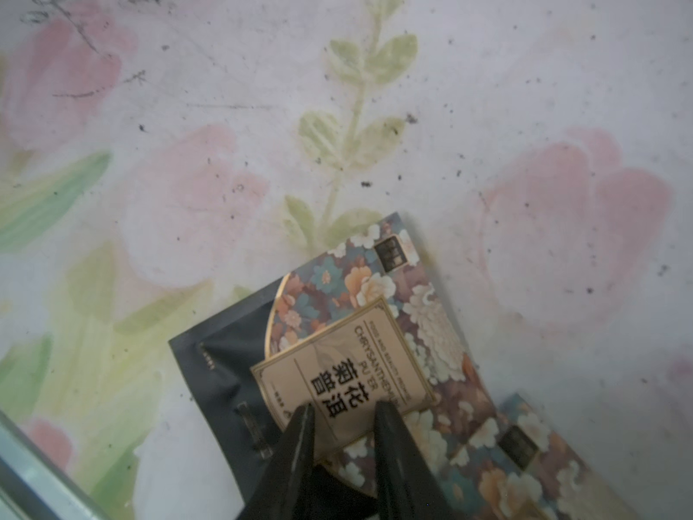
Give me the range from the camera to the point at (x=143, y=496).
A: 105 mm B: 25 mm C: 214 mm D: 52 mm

A

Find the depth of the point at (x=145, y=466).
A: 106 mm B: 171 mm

A

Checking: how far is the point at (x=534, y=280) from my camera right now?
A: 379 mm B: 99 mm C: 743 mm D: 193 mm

B

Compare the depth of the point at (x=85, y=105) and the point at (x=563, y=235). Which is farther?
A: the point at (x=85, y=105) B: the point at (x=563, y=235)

A

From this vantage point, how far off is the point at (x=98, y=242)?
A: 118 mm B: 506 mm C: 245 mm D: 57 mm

A

